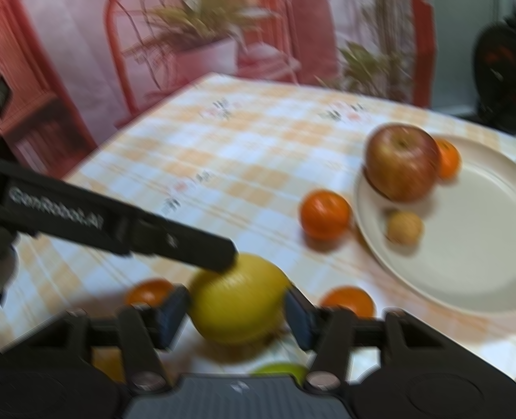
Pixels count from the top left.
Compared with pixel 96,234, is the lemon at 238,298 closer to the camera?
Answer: No
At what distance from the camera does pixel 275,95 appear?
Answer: 44.9 cm
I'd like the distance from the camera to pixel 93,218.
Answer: 9.0 cm
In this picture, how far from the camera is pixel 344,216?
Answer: 21.3 cm
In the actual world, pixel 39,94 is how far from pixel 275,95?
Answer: 51.1 cm
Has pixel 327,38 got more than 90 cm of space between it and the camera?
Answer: No
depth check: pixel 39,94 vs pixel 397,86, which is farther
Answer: Pixel 397,86
